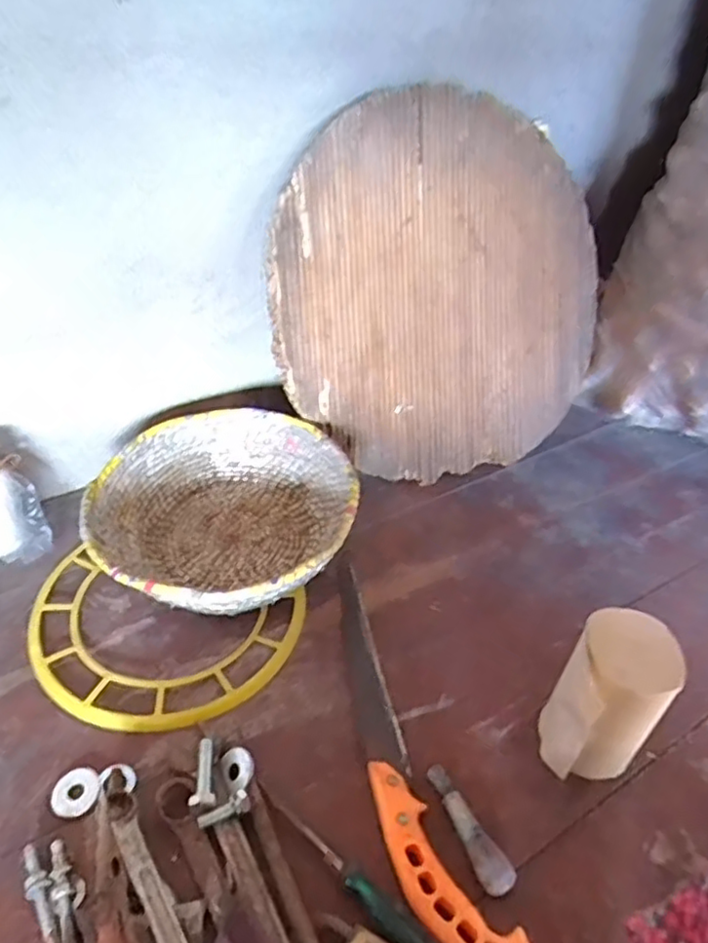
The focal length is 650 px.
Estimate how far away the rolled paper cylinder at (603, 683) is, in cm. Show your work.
Edge pixels: (645, 612), (562, 779)
Real size ~ 14.5 cm
Apparent size = sqrt((645 - 562)**2 + (779 - 612)**2) = 186 px
Distance = focal length * real size / apparent size = 650 * 14.5 / 186 = 50.7 cm
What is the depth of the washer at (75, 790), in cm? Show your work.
Edge pixels: (76, 768), (76, 819)
Real size ~ 3.9 cm
Apparent size = 819 - 768 = 51 px
Distance = focal length * real size / apparent size = 650 * 3.9 / 51 = 49.7 cm
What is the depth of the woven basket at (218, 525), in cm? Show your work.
Edge pixels: (79, 512), (356, 512)
Real size ~ 28.0 cm
Apparent size = 356 - 79 = 277 px
Distance = focal length * real size / apparent size = 650 * 28.0 / 277 = 65.7 cm
